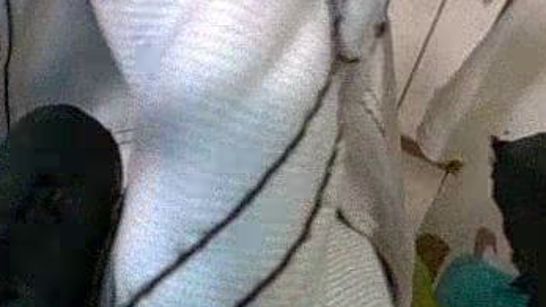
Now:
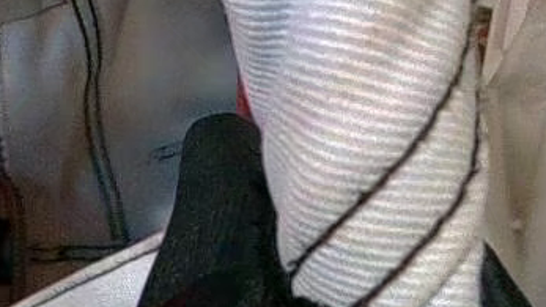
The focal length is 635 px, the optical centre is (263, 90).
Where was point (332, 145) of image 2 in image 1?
moved
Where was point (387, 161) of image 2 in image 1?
moved
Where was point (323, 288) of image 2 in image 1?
moved
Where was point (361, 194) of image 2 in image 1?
moved
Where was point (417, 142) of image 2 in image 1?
moved
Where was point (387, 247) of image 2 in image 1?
moved
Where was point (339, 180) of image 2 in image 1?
moved
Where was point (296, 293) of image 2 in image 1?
moved
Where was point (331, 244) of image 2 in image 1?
moved
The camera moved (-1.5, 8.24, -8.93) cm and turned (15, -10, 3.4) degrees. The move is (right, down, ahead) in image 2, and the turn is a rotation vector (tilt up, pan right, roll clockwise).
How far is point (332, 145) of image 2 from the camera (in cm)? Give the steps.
Match in image 1: it moved, so can't triangulate
Depth ≈ 5.8 cm
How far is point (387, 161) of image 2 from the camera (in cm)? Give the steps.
Match in image 1: it moved, so can't triangulate
Depth ≈ 5.7 cm
